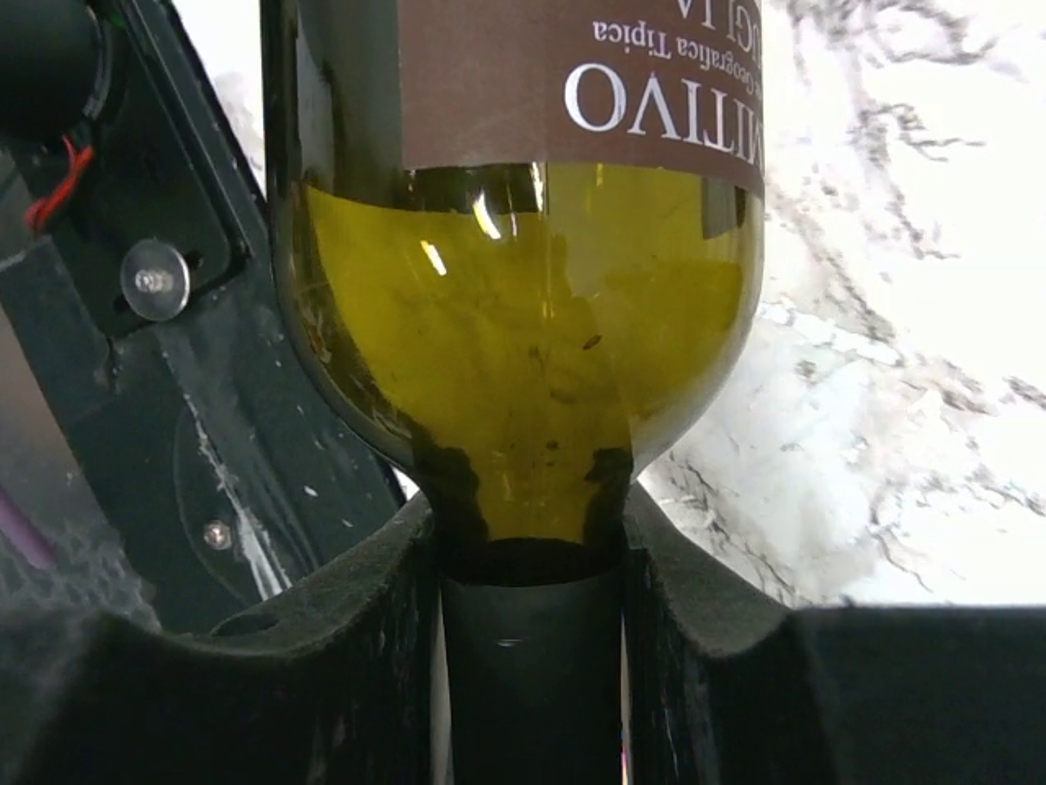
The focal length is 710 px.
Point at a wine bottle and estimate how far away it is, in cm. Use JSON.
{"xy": [514, 139], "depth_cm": 7.7}
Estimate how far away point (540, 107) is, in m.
0.08
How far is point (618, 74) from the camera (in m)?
0.08
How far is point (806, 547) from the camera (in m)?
0.23
